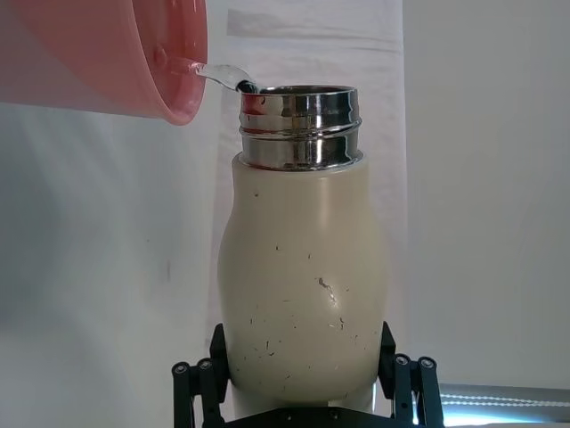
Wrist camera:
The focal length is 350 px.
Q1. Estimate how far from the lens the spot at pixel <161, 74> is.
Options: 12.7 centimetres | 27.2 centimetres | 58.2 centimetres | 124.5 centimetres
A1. 12.7 centimetres

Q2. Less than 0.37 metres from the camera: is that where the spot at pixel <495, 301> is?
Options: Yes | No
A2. No

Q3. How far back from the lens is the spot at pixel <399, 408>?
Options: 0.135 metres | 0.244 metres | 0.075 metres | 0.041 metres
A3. 0.135 metres

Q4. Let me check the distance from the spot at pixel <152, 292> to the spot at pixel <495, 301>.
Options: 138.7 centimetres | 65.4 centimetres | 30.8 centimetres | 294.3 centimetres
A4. 65.4 centimetres

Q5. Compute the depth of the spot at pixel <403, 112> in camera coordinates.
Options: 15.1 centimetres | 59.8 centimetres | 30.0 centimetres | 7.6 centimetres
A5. 59.8 centimetres

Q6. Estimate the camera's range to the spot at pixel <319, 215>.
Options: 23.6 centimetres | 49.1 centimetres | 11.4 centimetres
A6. 11.4 centimetres

